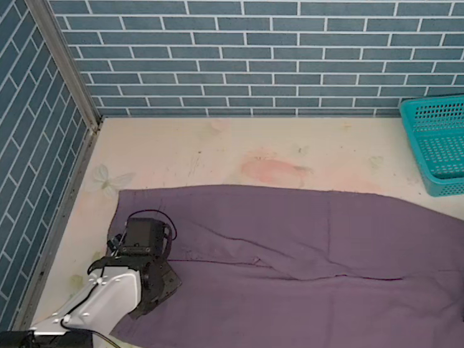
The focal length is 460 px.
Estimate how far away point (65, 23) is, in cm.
104.8
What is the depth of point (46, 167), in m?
1.045
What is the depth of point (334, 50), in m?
1.099
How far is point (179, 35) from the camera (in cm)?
107.0
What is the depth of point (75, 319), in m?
0.493
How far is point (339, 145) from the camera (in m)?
1.176
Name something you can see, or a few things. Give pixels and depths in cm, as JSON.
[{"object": "teal plastic basket", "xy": [458, 143], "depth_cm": 119.0}]
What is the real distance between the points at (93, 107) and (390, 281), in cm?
88.4
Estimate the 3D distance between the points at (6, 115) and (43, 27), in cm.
24.0
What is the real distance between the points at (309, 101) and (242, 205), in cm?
35.6
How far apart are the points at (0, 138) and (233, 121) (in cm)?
53.8
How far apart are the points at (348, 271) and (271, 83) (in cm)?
52.4
